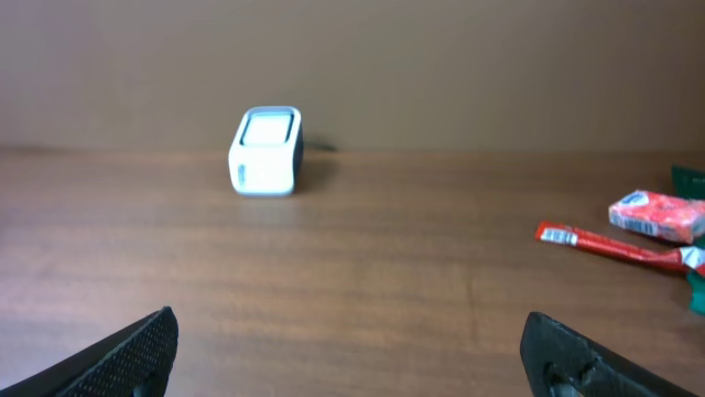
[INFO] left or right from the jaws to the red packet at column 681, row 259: Right.
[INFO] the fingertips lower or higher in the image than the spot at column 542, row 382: Higher.
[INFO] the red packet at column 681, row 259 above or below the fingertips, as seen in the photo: Above.
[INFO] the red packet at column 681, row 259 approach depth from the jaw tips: 0.200 m.
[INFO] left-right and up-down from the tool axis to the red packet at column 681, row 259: 0.301 m to the right; 0.114 m down.
